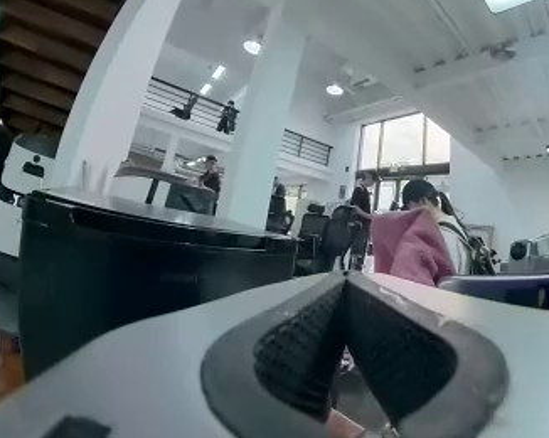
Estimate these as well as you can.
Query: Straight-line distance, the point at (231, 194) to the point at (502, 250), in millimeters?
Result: 5304 millimeters
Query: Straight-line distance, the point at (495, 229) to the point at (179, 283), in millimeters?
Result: 5709 millimeters
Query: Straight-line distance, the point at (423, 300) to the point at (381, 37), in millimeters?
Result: 2423 millimeters
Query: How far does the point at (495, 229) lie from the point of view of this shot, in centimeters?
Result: 395.7 centimeters
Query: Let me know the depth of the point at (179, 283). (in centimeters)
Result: 40.0 centimeters
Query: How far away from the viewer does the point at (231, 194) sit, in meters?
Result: 1.339 meters
